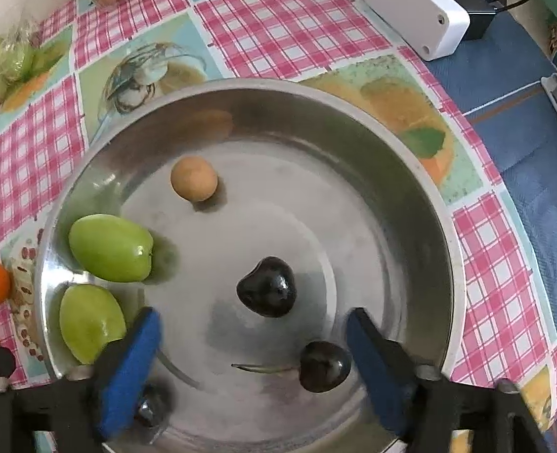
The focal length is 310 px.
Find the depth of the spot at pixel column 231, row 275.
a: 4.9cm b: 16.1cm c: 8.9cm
b: 16.1cm
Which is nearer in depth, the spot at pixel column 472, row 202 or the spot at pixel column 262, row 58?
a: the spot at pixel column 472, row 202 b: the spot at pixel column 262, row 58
a: the spot at pixel column 472, row 202
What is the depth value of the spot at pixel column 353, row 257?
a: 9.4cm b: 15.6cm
b: 15.6cm
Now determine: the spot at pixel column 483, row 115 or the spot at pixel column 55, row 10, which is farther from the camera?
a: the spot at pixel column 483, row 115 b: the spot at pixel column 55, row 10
b: the spot at pixel column 55, row 10
